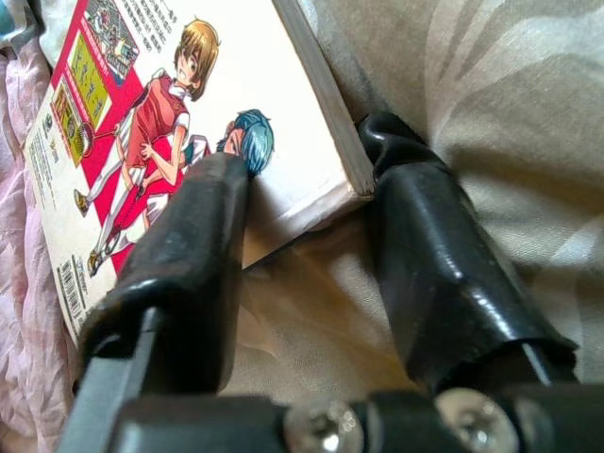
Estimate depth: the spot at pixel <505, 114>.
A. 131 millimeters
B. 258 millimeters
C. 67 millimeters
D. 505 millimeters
C
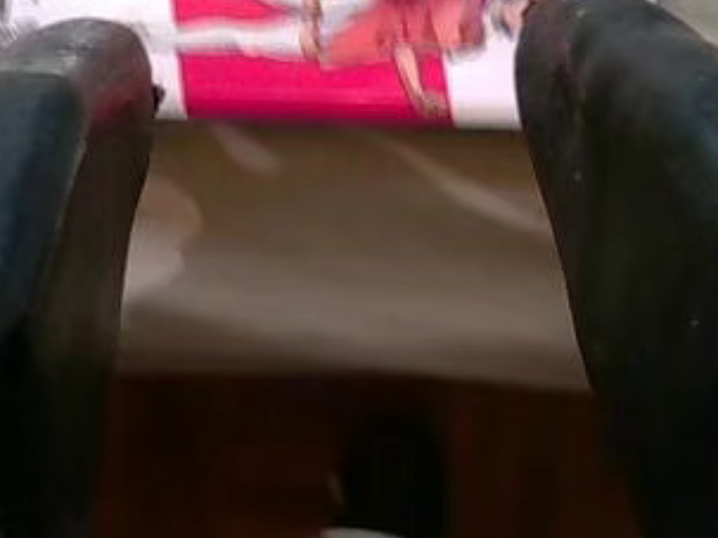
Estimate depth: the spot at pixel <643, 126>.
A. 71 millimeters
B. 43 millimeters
A
